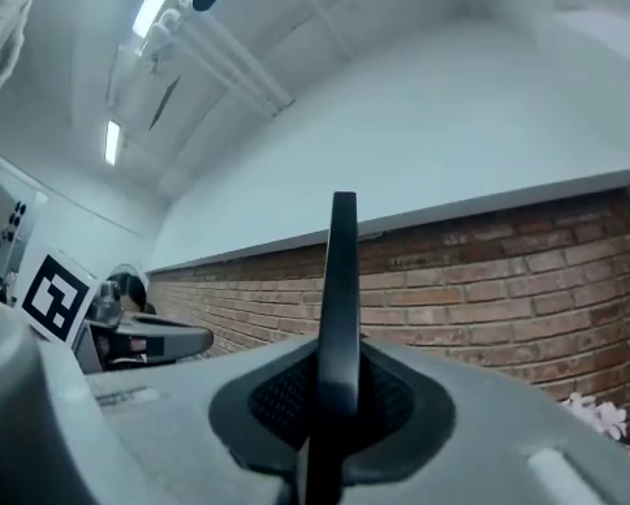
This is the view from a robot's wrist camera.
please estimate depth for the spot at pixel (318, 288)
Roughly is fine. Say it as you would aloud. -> eighty-one centimetres
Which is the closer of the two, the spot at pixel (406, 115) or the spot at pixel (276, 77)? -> the spot at pixel (406, 115)
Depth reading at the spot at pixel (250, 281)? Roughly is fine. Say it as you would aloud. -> one hundred eleven centimetres
